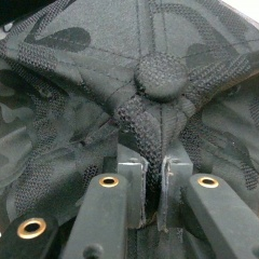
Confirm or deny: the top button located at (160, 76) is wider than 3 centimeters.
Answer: no
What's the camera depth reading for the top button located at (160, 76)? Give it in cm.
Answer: 8.2 centimeters
